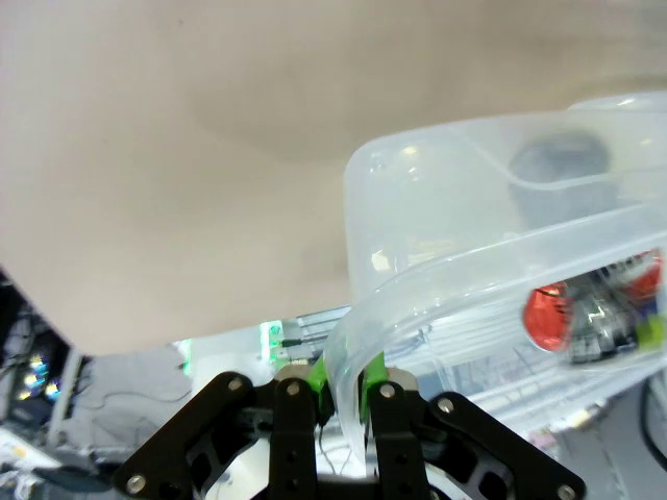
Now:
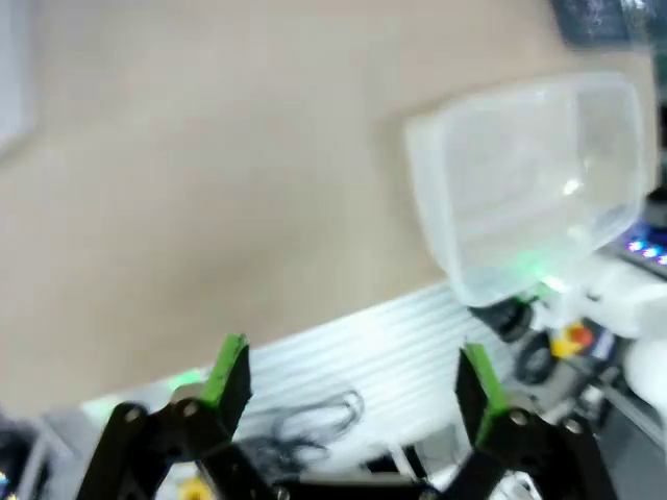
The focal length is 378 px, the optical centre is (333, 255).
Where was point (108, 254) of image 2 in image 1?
[225, 209]
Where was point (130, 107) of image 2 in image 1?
[266, 43]
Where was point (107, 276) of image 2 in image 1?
[221, 230]
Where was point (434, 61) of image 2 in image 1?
[607, 47]
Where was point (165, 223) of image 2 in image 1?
[299, 180]
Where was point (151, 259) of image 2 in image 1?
[277, 216]
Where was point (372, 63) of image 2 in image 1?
[554, 36]
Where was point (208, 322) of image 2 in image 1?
[329, 276]
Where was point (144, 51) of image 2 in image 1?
out of view
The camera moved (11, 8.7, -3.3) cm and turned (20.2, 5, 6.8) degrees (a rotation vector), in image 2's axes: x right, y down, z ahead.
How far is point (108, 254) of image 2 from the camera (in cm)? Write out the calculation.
In image 1: (225, 209)
Lens distortion: too large to triangulate
Depth ≈ 34.7 cm
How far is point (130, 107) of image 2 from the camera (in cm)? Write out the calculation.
In image 1: (266, 43)
Lens distortion: too large to triangulate
Depth ≈ 30.9 cm
